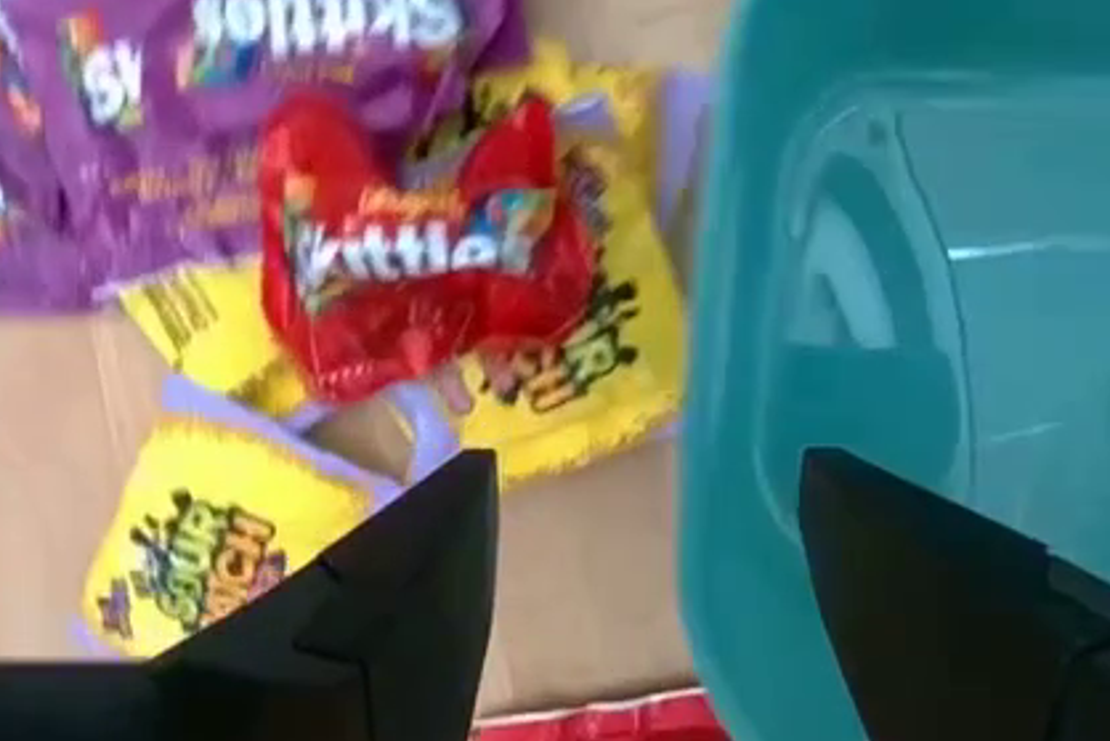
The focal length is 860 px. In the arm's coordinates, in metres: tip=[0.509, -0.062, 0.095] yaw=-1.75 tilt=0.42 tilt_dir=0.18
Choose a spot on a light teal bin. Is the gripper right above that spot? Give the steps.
Light teal bin: at (1044, 248)
Going straight down, the gripper lands at: (668, 427)
Offset right in the picture ≈ 0.081 m
Offset up in the picture ≈ 0.040 m
Picture right, in the arm's axes = (cos(yaw), sin(yaw)) = (cos(-1.75), sin(-1.75)) = (-0.178, -0.984)
Picture up, in the arm's axes = (-sin(yaw), cos(yaw)) = (0.984, -0.178)
Move = offset right * picture right + offset up * picture up = 0.081 * (-0.178, -0.984) + 0.040 * (0.984, -0.178) = (0.025, -0.087) m
New position = tip + move = (0.509, -0.062) + (0.025, -0.087) = (0.534, -0.149) m
Distance to move = sqrt(0.025^2 + (-0.087)^2) = 0.091 m
Lined up (within 0.02 m)? 0.091 >= 0.02, so no
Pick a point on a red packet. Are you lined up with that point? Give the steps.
Red packet: at (412, 258)
Going straight down, the gripper lands at: (668, 427)
Offset right in the picture ≈ -0.048 m
Offset up in the picture ≈ 0.034 m
Picture right, in the arm's axes = (cos(yaw), sin(yaw)) = (cos(-1.75), sin(-1.75)) = (-0.178, -0.984)
Picture up, in the arm's axes = (-sin(yaw), cos(yaw)) = (0.984, -0.178)
Move = offset right * picture right + offset up * picture up = -0.048 * (-0.178, -0.984) + 0.034 * (0.984, -0.178) = (0.042, 0.041) m
New position = tip + move = (0.509, -0.062) + (0.042, 0.041) = (0.551, -0.021) m
Distance to move = sqrt(0.042^2 + 0.041^2) = 0.059 m
Lined up (within 0.02 m)? 0.059 >= 0.02, so no
